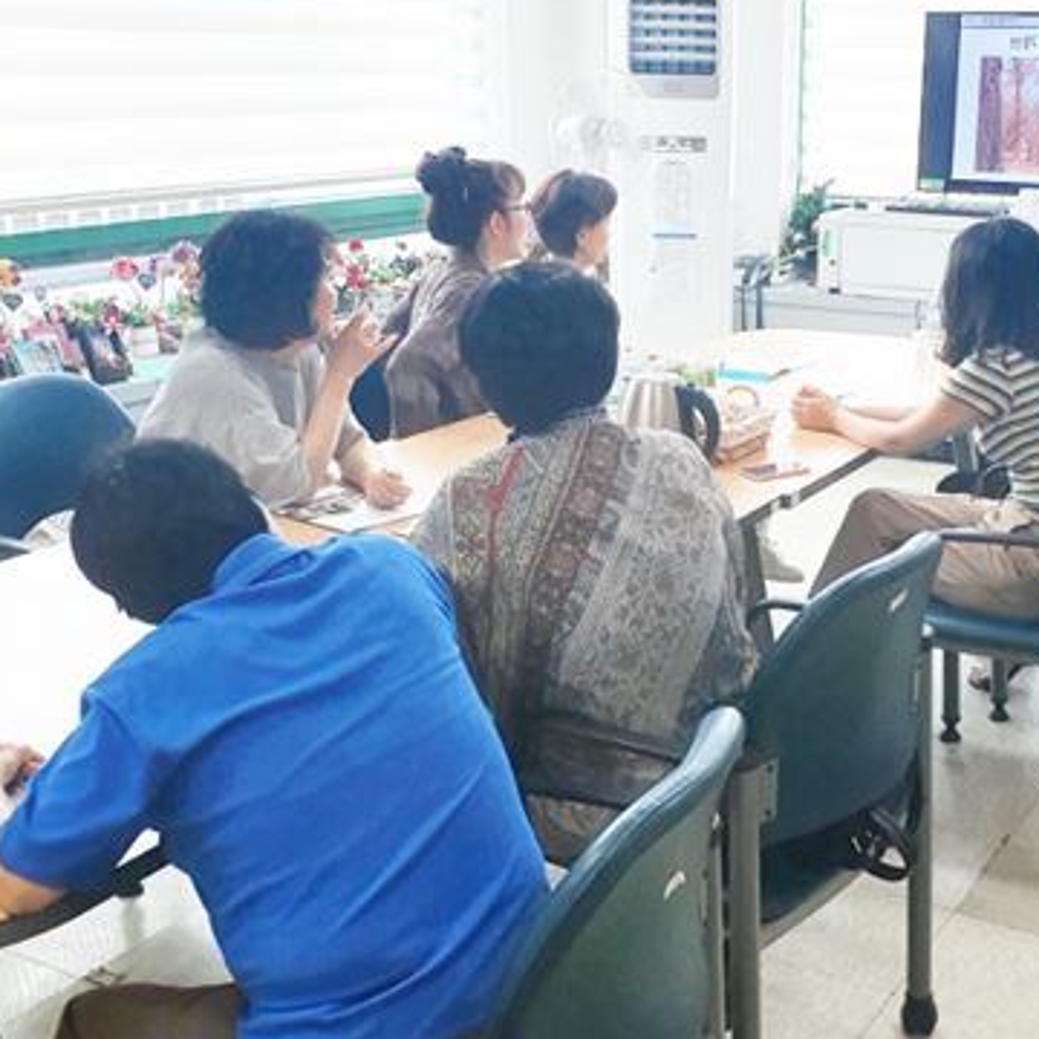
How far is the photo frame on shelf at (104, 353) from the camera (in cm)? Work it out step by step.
Edge pixels: (91, 322), (114, 384)
Physical size ≈ 16.3 cm
Apparent size = sqrt((114 - 91)^2 + (384 - 322)^2) = 66 px
Focal length ≈ 1550 px
Depth = focal length * physical size / apparent size = 1550 * 16.3 / 66 = 382.8 cm
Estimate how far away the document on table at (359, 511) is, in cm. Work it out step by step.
Edge pixels: (279, 508), (418, 517)
Physical size ≈ 22.6 cm
Apparent size = sqrt((418 - 279)^2 + (517 - 508)^2) = 139 px
Depth = focal length * physical size / apparent size = 1550 * 22.6 / 139 = 252.0 cm
